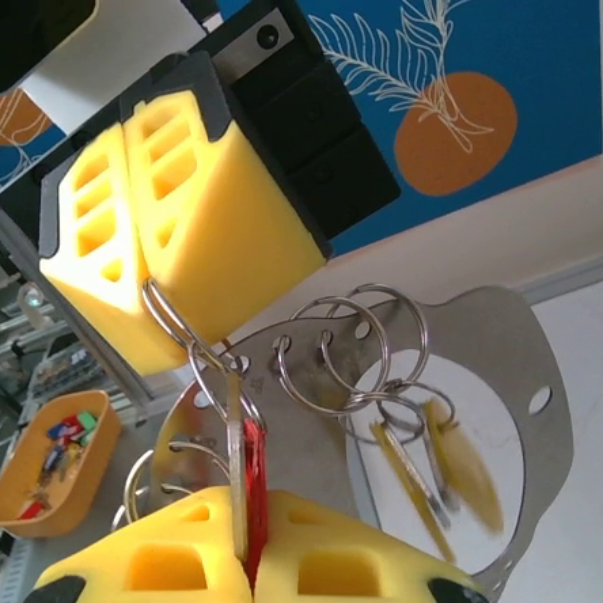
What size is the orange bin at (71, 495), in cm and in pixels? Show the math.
Actual size ≈ 25.1 cm
Edge pixels: (21, 535), (94, 390)
Size in the image = √((94 − 21)² + (535 − 390)²) = 162 px
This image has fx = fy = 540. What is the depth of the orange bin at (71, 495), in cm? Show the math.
Depth = focal length × actual size / size in the image = 540 × 25.1 / 162 = 83.7 cm
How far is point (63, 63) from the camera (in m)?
0.146
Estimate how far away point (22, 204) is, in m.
0.155
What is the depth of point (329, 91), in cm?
14.5
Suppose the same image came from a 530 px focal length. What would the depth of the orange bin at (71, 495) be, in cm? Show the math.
Depth = focal length × actual size / size in the image = 530 × 25.1 / 162 = 82.1 cm
